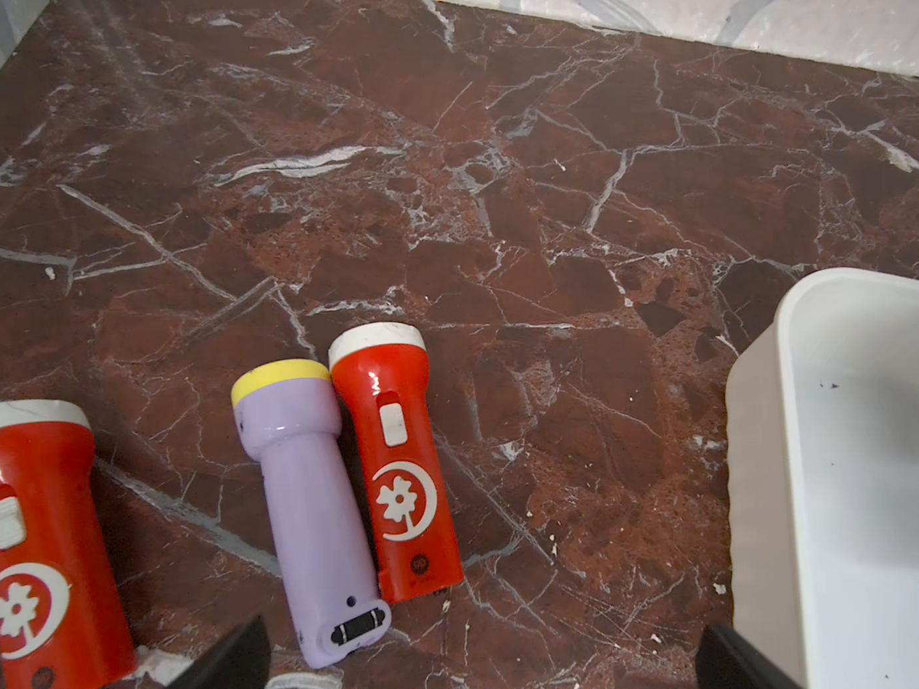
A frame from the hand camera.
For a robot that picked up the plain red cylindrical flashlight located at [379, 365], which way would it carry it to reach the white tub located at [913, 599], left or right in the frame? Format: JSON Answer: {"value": "right"}
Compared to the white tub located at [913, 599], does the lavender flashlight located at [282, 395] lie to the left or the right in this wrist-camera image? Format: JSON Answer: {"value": "left"}
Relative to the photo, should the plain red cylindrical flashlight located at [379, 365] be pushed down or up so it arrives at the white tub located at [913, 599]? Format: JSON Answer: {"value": "down"}
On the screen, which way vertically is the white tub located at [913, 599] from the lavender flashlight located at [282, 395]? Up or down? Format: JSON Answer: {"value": "down"}
